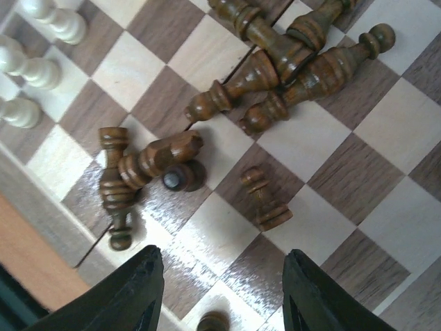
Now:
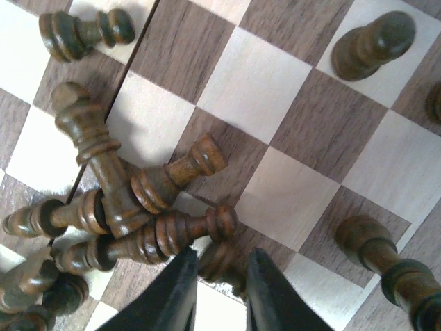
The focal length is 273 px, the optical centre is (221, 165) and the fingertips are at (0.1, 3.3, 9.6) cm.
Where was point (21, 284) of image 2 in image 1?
[172, 148]
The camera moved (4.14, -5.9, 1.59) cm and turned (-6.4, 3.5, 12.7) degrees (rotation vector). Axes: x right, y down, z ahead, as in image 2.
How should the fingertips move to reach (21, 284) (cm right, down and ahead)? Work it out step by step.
Match in image 1: (172, 148)
Lens distortion: small
Corrected for the turn = (172, 148) rotated by (6.4, -3.5, -12.7) degrees = (148, 130)
Parallax in y = 130 - 284 = -154 px
Pixels from centre = 130 - 165 = -35 px
Depth = (focal length · move down - pixels from centre · move ahead) / parallax = (273 · (-5.9) - (-35) · 1.59) / (-154) = (-1610.7 - (-55.65)) / (-154) = -1555.05 / (-154) = 10.1 cm
Right of the camera = (x - centre x) · depth / focal length = (21 - 221) · 10.1 / 273 = -7.4 cm
Down from the camera = (y - centre y) · depth / focal length = (284 - 165) · 10.1 / 273 = 4.4 cm
From the fingertips = (right, down, depth) - fingertips = (-7.4, 4.4, 10.1) - (0.1, 3.3, 9.6) = (-7.5, 1.1, 0.5) cm
Between the fingers? no
